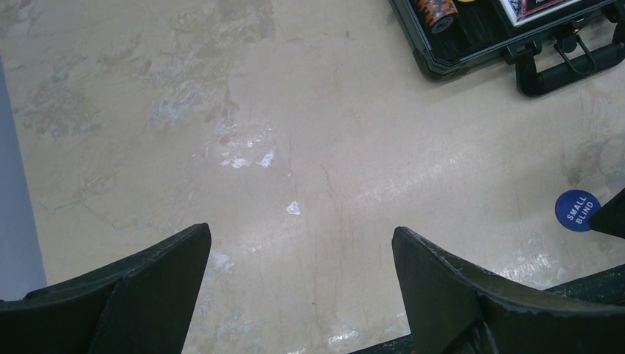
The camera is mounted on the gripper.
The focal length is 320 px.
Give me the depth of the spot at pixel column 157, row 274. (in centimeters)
about 9.8 centimeters
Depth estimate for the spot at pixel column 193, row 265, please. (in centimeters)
about 12.7 centimeters
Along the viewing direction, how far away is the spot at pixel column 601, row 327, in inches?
about 1.7 inches
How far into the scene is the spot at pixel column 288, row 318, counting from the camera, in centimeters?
about 37.7 centimeters
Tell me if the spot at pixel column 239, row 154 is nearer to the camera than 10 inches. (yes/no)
no
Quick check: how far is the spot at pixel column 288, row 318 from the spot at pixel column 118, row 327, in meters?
about 0.325 meters
